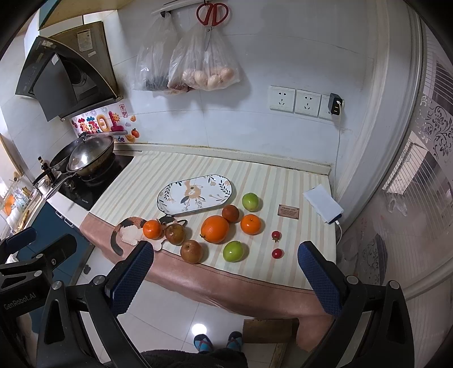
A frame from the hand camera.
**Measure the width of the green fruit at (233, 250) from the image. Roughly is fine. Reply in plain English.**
Something like 6 cm.

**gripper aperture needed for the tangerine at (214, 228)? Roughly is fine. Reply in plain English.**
Looks like 7 cm.

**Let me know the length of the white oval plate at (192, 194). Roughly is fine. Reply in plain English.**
My estimate is 28 cm.

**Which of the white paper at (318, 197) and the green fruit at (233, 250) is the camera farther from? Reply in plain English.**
My answer is the white paper.

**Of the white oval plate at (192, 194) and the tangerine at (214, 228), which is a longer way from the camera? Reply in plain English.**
I'd go with the white oval plate.

